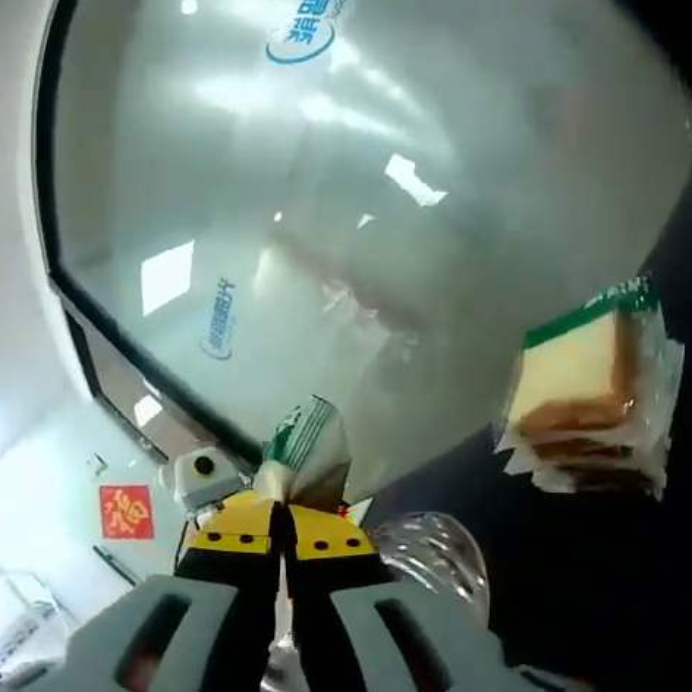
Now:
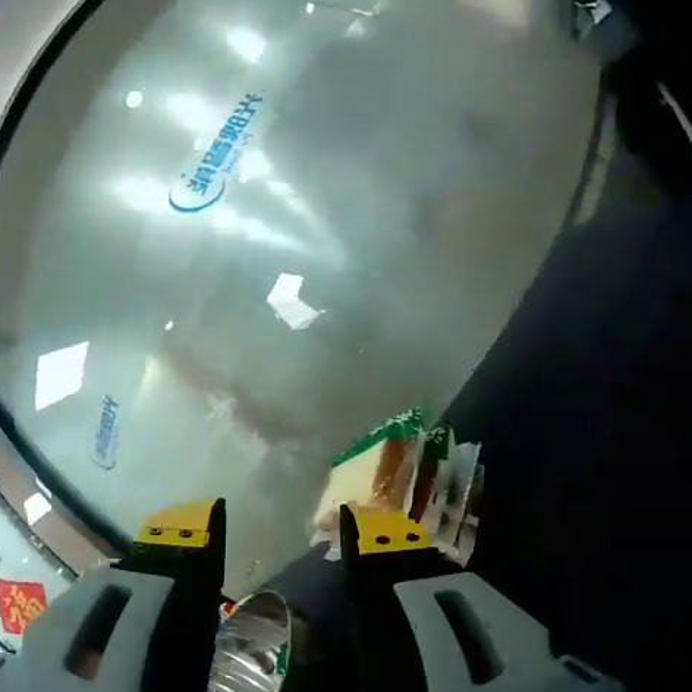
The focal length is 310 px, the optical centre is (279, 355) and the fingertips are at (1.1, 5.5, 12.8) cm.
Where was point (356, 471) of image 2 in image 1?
[569, 355]
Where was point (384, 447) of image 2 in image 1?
[614, 323]
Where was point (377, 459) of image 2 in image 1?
[609, 338]
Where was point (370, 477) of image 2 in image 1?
[599, 362]
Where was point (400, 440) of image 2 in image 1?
[629, 316]
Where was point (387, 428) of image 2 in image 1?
[611, 299]
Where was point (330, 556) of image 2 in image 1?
[510, 468]
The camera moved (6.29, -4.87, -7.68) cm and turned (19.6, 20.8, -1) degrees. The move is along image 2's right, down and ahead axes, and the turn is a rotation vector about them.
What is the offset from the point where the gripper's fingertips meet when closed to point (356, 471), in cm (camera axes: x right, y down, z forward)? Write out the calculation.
Match in image 1: (569, 355)
Lens distortion: too large to triangulate
Depth by eye ≈ 25.9 cm
Right of the camera ≈ 6.9 cm
Down from the camera ≈ 10.4 cm
Offset = (right, down, depth) − fingertips = (6.9, 10.4, 25.9) − (1.1, 5.5, 12.8) = (5.8, 4.9, 13.1) cm
If I closed now, would that point be between the fingertips? no
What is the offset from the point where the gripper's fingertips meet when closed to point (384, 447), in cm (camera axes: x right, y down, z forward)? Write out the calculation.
Match in image 1: (614, 323)
Lens distortion: too large to triangulate
Depth by eye ≈ 23.2 cm
Right of the camera ≈ 8.5 cm
Down from the camera ≈ 7.5 cm
Offset = (right, down, depth) − fingertips = (8.5, 7.5, 23.2) − (1.1, 5.5, 12.8) = (7.4, 2.0, 10.4) cm
If I closed now, would that point be between the fingertips? no
